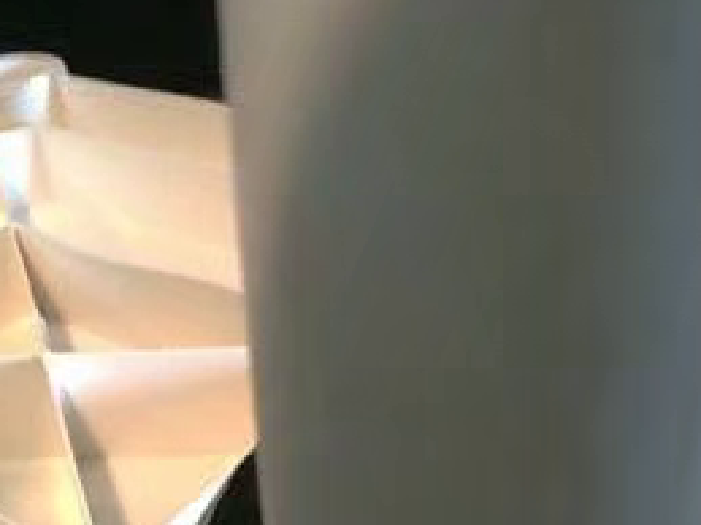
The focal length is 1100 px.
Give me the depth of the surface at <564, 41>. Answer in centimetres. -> 4.6
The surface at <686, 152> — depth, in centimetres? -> 4.6
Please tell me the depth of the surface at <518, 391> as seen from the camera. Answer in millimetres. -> 51
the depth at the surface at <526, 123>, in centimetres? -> 4.8
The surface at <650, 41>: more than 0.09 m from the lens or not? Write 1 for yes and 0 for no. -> 0
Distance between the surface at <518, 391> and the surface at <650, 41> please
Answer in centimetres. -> 1.7
